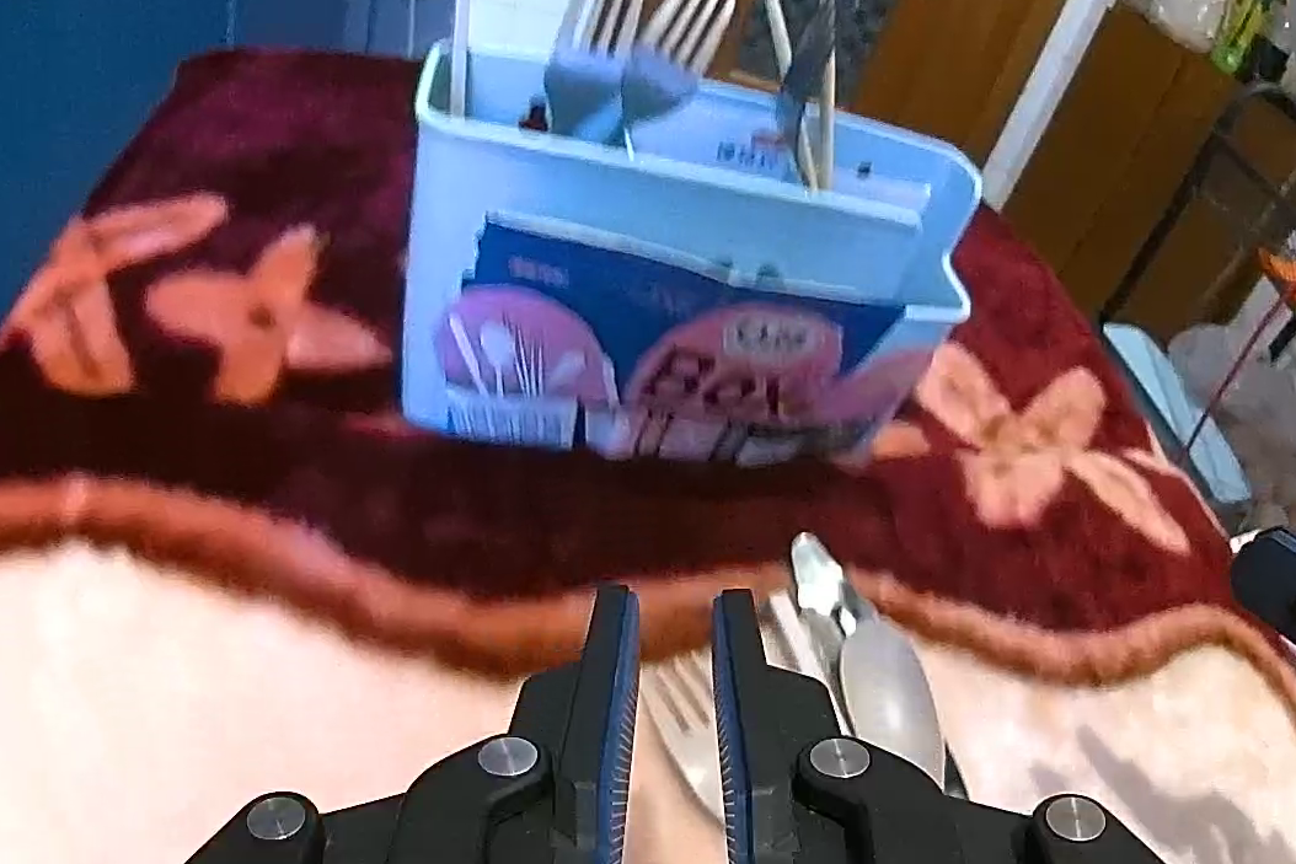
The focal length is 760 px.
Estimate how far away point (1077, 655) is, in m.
0.249
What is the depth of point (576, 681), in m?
0.096
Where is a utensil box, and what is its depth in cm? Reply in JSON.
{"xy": [668, 300], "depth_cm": 19.9}
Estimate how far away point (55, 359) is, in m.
0.226
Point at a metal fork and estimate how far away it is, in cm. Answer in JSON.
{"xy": [599, 22], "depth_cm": 21.8}
